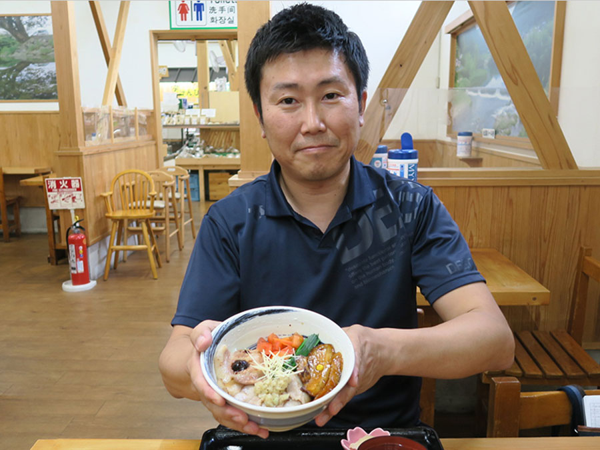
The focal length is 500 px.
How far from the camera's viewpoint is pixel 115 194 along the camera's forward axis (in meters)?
5.34

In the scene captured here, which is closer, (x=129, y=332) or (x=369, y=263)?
(x=369, y=263)

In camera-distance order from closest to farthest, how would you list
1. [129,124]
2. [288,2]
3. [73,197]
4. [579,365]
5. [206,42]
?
[579,365]
[288,2]
[73,197]
[129,124]
[206,42]

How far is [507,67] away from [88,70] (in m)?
6.65

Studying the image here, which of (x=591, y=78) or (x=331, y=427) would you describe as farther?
(x=591, y=78)

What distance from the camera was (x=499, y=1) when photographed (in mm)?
2322

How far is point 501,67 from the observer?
2.37 meters

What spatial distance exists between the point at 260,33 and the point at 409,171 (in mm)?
1237

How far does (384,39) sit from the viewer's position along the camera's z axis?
5000mm

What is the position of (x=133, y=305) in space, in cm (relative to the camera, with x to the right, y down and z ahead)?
(-129, 62, 388)

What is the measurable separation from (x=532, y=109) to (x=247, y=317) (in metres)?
2.06

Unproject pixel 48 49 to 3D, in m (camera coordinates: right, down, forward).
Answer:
(-3.28, -2.29, 6.51)

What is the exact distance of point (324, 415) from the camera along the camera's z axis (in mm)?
715

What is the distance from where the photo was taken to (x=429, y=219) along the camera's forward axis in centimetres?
118

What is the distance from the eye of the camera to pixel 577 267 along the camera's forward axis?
7.14 feet

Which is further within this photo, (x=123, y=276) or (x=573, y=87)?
(x=123, y=276)

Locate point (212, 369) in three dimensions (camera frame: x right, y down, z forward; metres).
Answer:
(-0.13, 0.22, 0.77)

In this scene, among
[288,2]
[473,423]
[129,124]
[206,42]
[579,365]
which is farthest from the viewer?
[206,42]

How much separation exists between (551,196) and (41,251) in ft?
16.7

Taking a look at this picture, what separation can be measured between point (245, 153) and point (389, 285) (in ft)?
5.26

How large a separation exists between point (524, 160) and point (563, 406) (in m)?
1.88

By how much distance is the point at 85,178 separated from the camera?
4.57 meters

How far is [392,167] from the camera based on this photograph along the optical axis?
2227 mm
